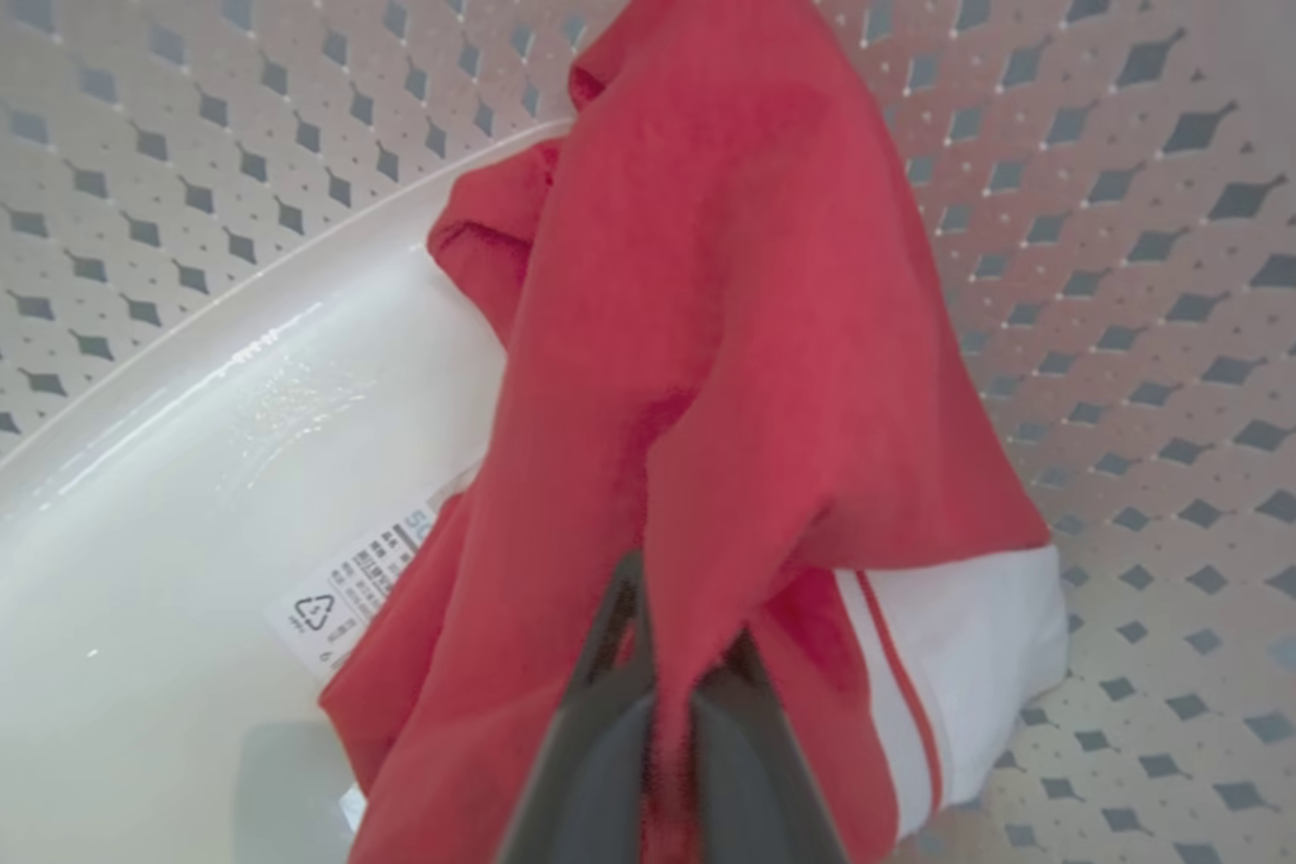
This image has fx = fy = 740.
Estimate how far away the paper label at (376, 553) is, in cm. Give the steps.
Actual span ≈ 4.9 cm
Endpoints: (295, 650), (422, 500)
Span in the image = √((422 - 295)² + (650 - 500)²) = 197 px
Depth = focal length × actual span / span in the image = 740 × 4.9 / 197 = 18.4 cm
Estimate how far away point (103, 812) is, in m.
0.17
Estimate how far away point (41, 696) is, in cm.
17.3
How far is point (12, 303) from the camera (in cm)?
13.2
